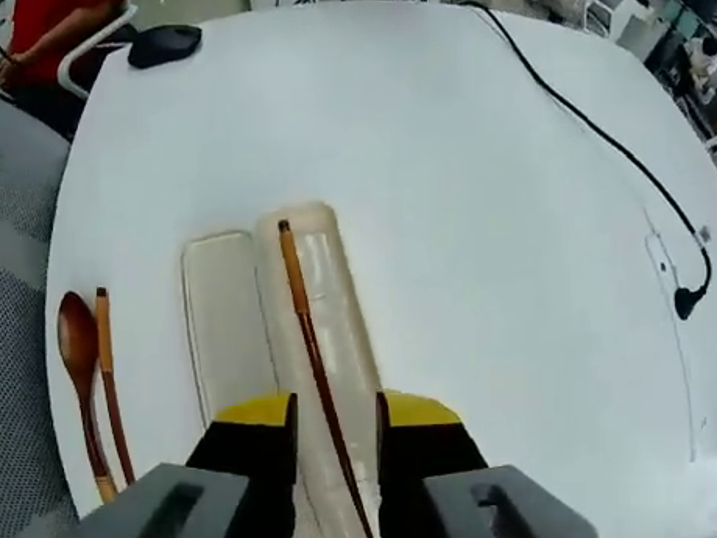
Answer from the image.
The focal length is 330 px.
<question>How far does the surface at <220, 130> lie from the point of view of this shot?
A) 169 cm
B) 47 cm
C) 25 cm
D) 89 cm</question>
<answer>C</answer>
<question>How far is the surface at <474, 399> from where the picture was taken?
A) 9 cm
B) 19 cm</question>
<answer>B</answer>
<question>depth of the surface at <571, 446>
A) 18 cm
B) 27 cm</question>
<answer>A</answer>
